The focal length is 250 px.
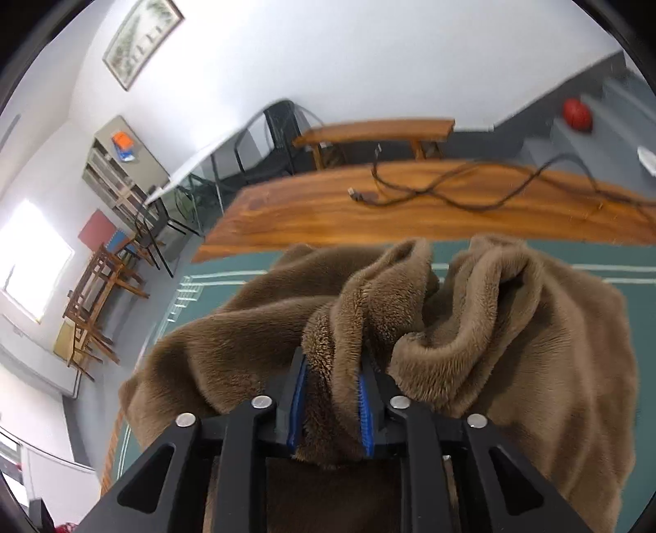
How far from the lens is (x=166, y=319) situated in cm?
33.4

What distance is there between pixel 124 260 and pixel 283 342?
3545 millimetres

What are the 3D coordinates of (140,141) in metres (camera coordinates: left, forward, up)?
(2.177, 1.886, 1.657)

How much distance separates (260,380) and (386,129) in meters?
1.34

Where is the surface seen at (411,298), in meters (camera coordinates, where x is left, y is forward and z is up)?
(-0.035, 0.108, -0.005)

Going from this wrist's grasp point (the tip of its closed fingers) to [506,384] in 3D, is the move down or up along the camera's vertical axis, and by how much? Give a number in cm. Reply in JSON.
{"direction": "down", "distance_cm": 2.3}

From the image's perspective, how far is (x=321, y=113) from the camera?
1.42 m

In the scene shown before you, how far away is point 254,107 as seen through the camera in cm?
147.1

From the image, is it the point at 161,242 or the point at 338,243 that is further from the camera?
the point at 161,242

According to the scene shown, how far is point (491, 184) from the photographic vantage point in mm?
234

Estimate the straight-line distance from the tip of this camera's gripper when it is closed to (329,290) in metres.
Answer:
0.05

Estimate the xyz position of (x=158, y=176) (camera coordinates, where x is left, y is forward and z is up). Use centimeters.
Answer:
(203.2, 223.9, 129.8)

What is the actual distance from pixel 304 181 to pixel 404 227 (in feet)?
0.73

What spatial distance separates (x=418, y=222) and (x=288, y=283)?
0.15m

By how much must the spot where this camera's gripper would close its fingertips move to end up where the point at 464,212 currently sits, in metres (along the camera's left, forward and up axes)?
(-0.136, 0.099, 0.114)

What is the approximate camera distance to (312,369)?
10.2cm

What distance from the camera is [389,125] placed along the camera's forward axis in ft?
3.67

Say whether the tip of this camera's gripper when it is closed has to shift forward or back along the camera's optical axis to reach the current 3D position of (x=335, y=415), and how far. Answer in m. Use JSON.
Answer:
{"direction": "back", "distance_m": 0.033}

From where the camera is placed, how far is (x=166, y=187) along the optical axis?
1.47 m

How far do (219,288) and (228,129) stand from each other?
2053 millimetres

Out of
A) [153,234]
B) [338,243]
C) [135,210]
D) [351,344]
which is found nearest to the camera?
[351,344]

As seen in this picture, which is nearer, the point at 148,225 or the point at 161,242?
the point at 148,225

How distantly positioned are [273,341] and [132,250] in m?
3.65

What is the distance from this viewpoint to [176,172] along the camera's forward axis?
1.69 metres

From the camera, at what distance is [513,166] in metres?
0.24

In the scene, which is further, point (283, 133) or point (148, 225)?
point (148, 225)

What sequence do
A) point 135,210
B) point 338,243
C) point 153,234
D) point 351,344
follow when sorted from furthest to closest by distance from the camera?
point 135,210, point 153,234, point 338,243, point 351,344
